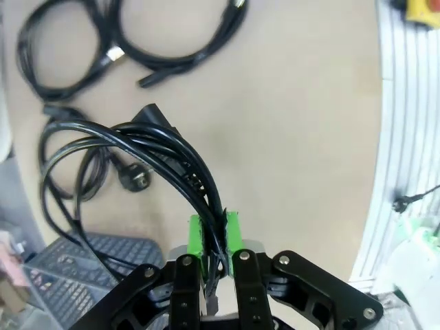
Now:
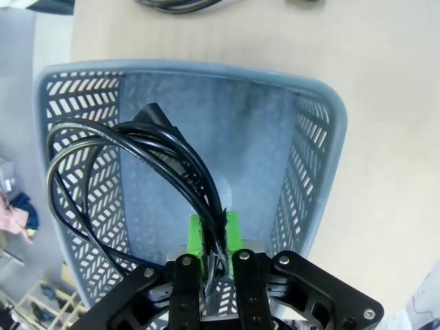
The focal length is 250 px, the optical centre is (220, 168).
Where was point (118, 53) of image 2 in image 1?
[58, 219]
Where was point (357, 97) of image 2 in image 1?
hidden
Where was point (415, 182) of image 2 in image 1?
hidden
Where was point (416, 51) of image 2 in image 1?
[241, 197]
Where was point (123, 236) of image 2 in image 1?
hidden
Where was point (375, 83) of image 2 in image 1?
hidden
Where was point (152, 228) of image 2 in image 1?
hidden
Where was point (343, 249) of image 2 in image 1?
hidden
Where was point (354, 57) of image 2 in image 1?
[185, 216]
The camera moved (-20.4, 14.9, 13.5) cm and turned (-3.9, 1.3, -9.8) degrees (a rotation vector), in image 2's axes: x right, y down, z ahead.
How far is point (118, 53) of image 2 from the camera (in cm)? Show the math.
Match in image 1: (58, 219)
Lens distortion: too large to triangulate
Estimated depth ≈ 25.4 cm
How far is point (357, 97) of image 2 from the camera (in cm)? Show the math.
Match in image 1: hidden, so can't triangulate
Estimated depth ≈ 22.8 cm
